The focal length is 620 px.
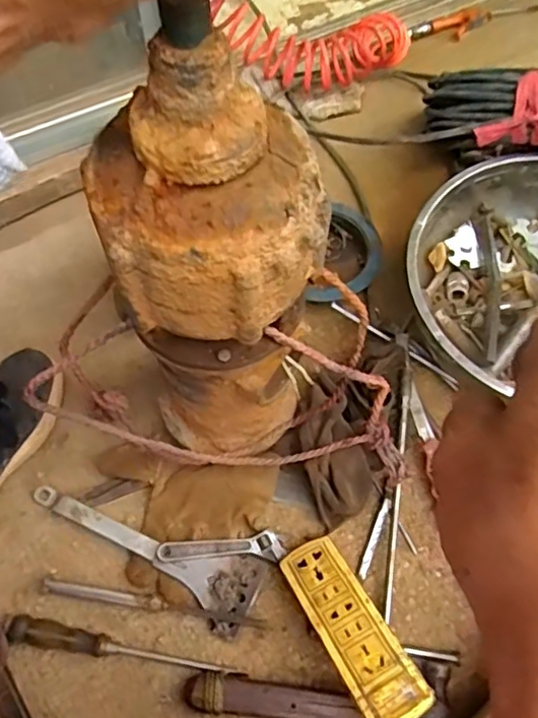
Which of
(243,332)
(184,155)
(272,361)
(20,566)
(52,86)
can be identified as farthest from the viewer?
(52,86)

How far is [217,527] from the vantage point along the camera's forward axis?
2.213ft

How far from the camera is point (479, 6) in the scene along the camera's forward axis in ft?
3.770

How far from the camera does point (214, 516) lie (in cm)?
67.7

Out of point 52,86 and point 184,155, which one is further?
point 52,86

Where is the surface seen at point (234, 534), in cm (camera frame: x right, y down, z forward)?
(-3.7, 19.1, 67.5)

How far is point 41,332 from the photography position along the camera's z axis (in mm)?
796

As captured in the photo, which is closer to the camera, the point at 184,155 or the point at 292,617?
the point at 184,155

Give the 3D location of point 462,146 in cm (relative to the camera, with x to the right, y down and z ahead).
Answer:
(27.8, -30.5, 88.6)

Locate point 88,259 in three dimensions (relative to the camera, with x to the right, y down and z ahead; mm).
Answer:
(-240, -133, 829)

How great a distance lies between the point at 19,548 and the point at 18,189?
500 millimetres

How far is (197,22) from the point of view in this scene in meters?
0.311

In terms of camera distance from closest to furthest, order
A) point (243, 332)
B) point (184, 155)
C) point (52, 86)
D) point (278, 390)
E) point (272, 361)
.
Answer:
point (184, 155), point (243, 332), point (272, 361), point (278, 390), point (52, 86)

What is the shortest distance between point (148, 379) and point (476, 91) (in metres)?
0.527

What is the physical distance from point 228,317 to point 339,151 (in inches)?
22.25

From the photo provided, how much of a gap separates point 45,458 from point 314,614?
13.90 inches

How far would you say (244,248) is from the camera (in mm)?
373

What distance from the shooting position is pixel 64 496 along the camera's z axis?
0.693 meters

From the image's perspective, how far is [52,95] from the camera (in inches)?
37.24

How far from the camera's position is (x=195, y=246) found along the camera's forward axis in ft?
1.209

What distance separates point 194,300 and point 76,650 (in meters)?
0.419

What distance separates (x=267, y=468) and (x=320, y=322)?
0.675ft

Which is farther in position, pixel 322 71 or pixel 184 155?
pixel 322 71
